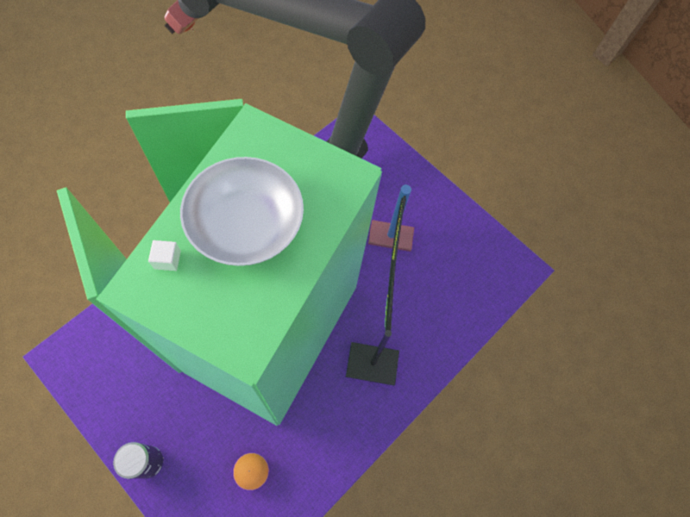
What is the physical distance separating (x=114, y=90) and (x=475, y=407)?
2248 mm

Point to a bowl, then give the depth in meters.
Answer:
(241,211), 0.786 meters

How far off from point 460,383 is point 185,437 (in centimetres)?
130.1

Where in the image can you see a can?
[138, 461]

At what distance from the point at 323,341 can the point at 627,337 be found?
165.4 cm

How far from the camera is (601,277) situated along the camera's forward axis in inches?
94.31

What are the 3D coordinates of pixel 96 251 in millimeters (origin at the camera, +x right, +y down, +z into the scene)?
(-381, -11, 820)

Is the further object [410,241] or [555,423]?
[555,423]

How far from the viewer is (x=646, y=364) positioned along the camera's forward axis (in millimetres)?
2251

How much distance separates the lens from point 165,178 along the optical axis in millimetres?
1018

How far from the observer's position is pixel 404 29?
87.6 centimetres

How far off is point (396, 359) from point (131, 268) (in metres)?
0.692

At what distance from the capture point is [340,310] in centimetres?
124.2

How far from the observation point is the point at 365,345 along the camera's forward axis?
1.260 metres

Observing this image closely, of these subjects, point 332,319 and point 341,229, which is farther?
point 332,319

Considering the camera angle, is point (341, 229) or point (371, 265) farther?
point (371, 265)

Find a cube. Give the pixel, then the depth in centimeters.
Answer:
[165, 255], 72.4 centimeters

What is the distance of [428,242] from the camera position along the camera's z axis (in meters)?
1.389

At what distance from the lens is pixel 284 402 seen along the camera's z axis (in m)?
1.080

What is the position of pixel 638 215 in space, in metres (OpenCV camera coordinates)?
(1.388, -0.202, 2.528)
